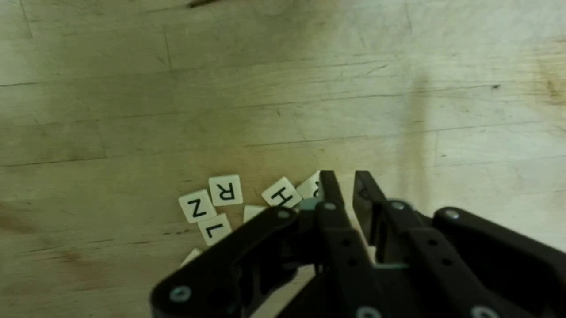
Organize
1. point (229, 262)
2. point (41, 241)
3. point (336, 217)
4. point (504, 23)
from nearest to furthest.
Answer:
point (229, 262) < point (336, 217) < point (504, 23) < point (41, 241)

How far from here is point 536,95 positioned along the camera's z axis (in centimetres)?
18.6

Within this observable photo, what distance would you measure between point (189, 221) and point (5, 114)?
121 mm

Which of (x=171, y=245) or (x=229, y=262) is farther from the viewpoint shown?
(x=171, y=245)

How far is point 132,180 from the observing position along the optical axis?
0.201 m

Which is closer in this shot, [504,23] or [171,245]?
[504,23]

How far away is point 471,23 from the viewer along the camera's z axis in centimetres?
17.4

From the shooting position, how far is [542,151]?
0.196 m

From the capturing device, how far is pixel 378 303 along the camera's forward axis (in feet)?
0.235

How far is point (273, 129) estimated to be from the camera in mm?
191

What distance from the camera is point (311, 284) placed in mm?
90

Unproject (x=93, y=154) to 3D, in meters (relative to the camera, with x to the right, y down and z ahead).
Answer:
(-0.116, -0.004, 0.196)

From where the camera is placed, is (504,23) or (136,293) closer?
(504,23)

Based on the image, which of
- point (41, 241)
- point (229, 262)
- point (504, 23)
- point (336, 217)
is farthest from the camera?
point (41, 241)

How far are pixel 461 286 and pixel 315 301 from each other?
0.035 metres

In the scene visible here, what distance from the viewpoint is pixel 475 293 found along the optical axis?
7.4cm

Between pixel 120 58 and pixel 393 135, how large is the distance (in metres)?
0.161

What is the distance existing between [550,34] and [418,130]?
8.3 cm

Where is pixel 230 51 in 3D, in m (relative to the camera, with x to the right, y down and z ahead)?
(-0.030, -0.060, 0.178)

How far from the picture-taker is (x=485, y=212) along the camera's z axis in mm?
209

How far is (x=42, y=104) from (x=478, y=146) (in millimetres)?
256

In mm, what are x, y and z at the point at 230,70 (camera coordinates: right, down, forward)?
(-30, -50, 181)

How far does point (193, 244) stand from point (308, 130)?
107 mm
